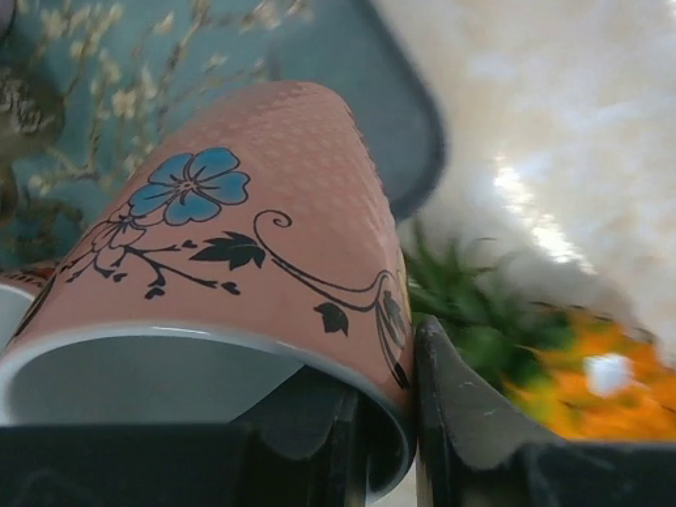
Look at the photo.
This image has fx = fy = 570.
Q: Which lies at a shorter distance from the camera: the pink mug at 245,204 or the tray at 349,20?
a: the pink mug
b: the tray
A: a
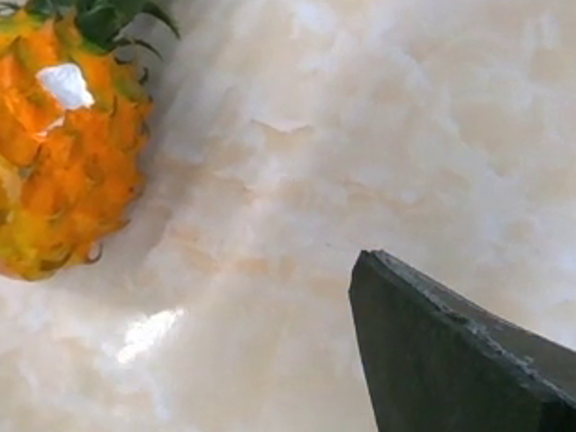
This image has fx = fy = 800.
Q: Which lies at a shorter distance from the camera: point 82,167 or point 456,330?
a: point 456,330
b: point 82,167
A: a
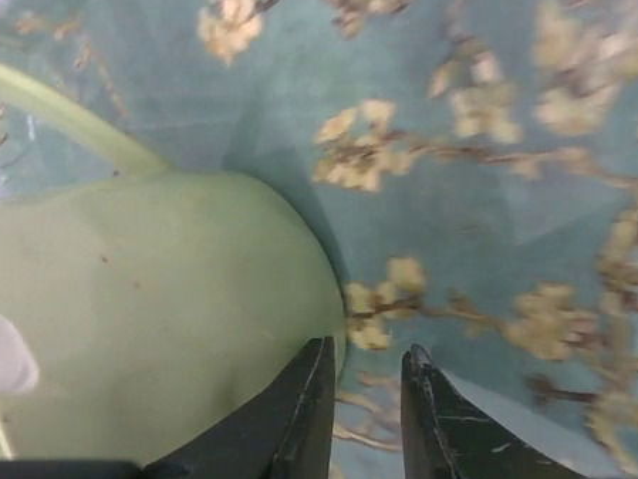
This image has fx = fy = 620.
Q: Which lies at a shorter distance from the camera: point 118,39 or the mug at 105,309?
a: the mug at 105,309
b: point 118,39
A: a
